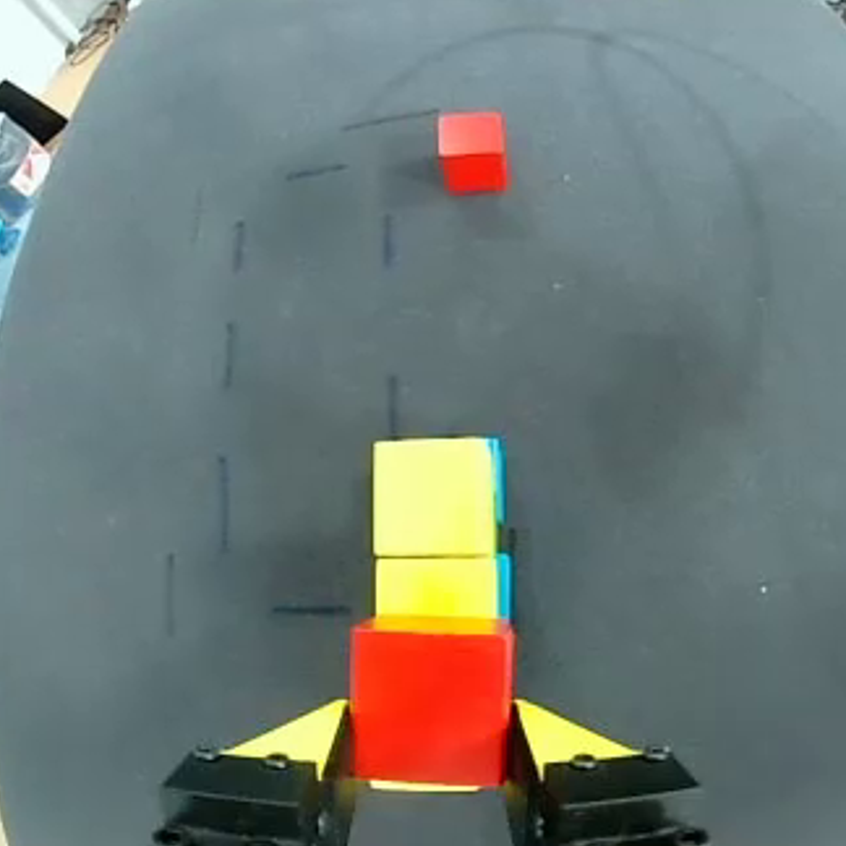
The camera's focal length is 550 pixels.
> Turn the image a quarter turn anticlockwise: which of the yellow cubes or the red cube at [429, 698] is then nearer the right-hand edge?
the red cube
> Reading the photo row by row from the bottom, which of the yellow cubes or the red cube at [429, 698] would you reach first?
the red cube
